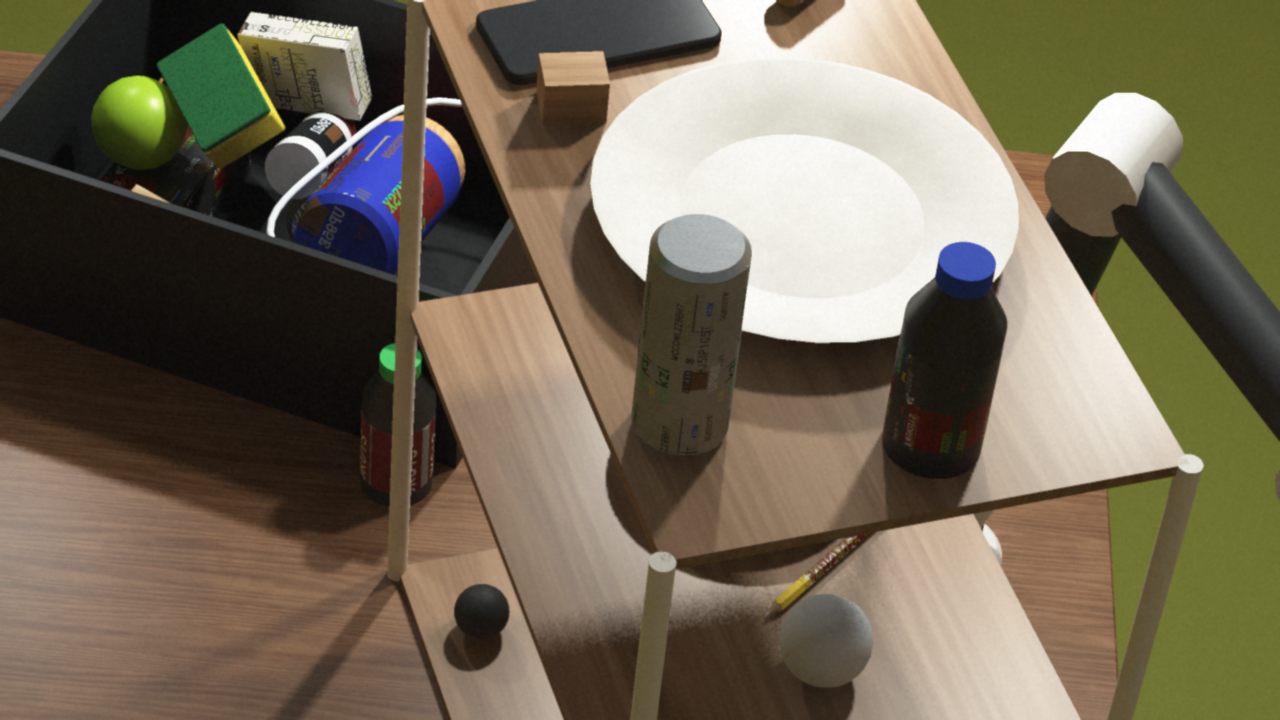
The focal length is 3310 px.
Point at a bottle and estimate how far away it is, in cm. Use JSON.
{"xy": [946, 367], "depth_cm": 172.1}
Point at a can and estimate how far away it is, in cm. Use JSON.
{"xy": [690, 333], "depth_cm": 170.7}
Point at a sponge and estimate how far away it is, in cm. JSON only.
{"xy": [220, 96], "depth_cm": 254.2}
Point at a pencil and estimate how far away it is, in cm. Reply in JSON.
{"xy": [814, 574], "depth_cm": 206.8}
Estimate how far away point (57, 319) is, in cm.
255.2
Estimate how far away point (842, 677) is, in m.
1.985
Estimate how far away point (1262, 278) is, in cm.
384.7
